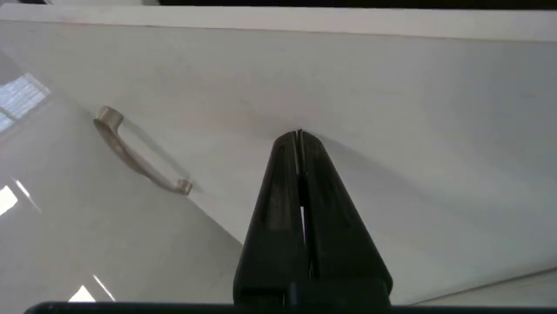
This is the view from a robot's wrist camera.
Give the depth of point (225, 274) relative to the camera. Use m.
About 0.861 metres
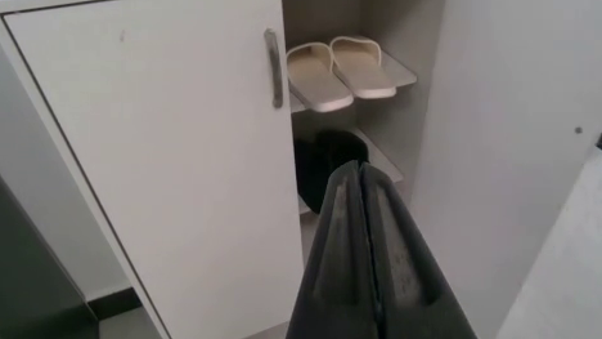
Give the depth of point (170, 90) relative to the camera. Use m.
About 0.488 metres
